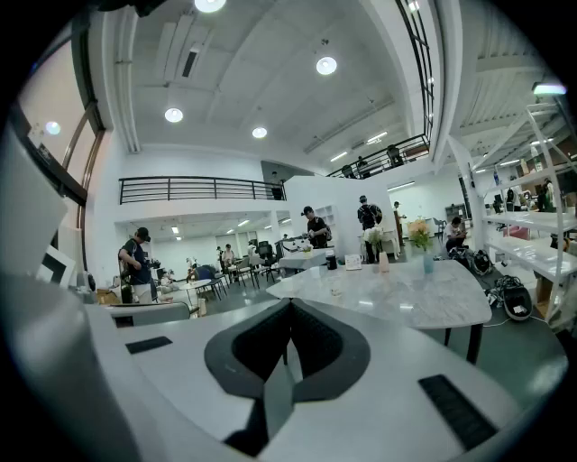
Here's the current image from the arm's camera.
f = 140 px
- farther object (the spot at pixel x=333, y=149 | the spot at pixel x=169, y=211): The spot at pixel x=333, y=149.
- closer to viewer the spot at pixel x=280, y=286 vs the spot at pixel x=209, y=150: The spot at pixel x=280, y=286.
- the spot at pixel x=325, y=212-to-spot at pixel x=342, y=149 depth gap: 2.1 m.
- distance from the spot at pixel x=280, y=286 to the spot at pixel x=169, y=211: 4.3 m.
